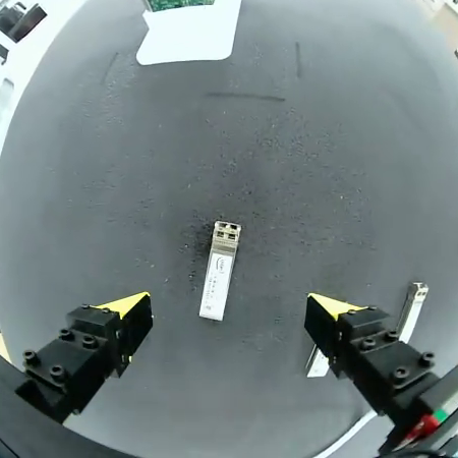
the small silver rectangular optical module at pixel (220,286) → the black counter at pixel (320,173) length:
9 centimeters.
